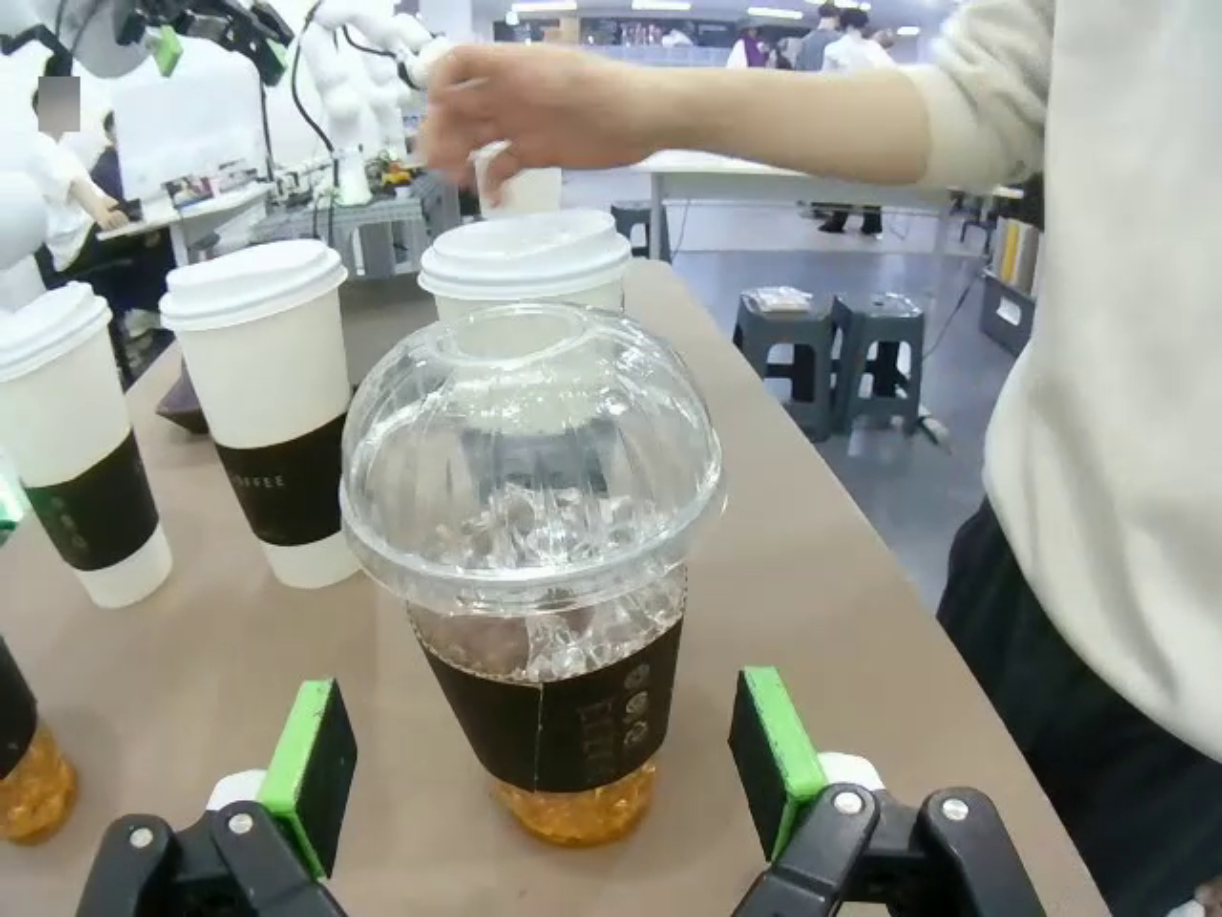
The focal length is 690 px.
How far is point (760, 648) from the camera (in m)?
0.304
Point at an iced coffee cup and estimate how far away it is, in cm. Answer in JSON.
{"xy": [531, 449], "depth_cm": 13.6}
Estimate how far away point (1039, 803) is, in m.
0.219
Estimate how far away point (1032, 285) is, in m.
2.668
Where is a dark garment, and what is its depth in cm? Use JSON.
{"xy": [1135, 793], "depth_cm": 26.5}
